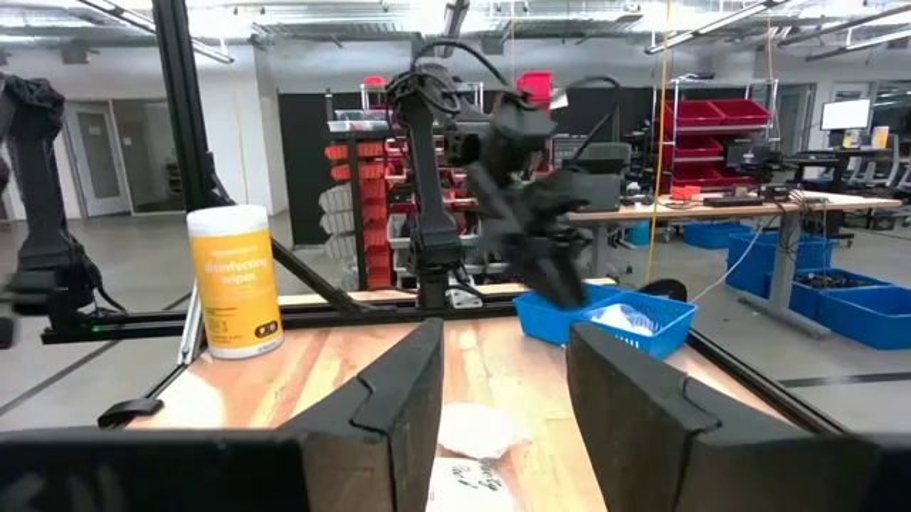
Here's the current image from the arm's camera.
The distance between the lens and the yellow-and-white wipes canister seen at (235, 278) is 64.0 cm.
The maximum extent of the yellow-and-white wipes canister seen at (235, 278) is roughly 21.8 cm.
